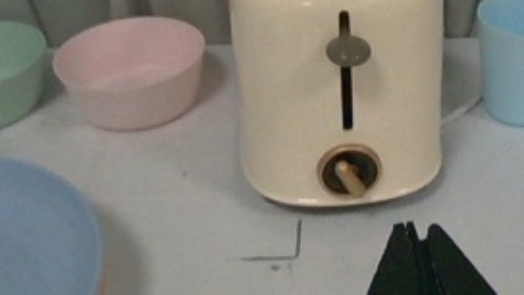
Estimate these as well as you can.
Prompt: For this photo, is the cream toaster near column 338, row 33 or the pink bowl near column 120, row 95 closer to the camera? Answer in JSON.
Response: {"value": "cream toaster"}

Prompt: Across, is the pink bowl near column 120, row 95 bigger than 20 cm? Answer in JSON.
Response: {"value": false}

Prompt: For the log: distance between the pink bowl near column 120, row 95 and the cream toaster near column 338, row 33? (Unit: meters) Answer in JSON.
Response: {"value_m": 0.219}

